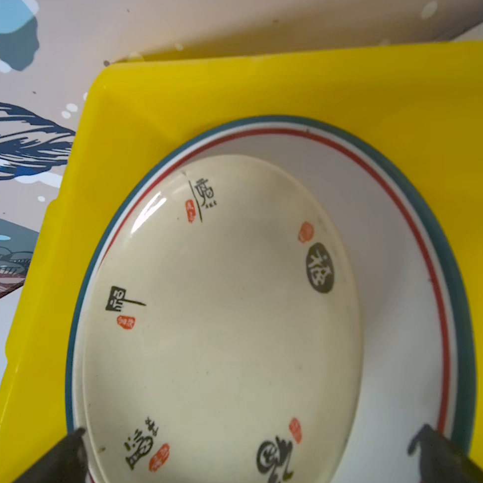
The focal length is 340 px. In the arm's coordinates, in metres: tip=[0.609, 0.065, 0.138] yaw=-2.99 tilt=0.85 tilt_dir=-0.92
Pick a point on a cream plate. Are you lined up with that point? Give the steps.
Cream plate: at (222, 352)
Where the gripper would land if lowered straight down: (295, 428)
Error right in the image ≈ -0.035 m
Error up in the image ≈ 0.025 m
Image right, in the arm's axes = (cos(yaw), sin(yaw)) = (cos(-2.99), sin(-2.99)) = (-0.989, -0.151)
Image up, in the arm's axes = (-sin(yaw), cos(yaw)) = (0.151, -0.989)
Move = error right · image right + error up · image up = -0.035 · (-0.989, -0.151) + 0.025 · (0.151, -0.989) = (0.038, -0.019) m
New position = tip + move = (0.609, 0.065) + (0.038, -0.019) = (0.647, 0.046) m
Distance to move = √(0.038² + (-0.019)²) = 0.042 m
Lined up (within 0.02 m)? 0.042 ≥ 0.02, so no
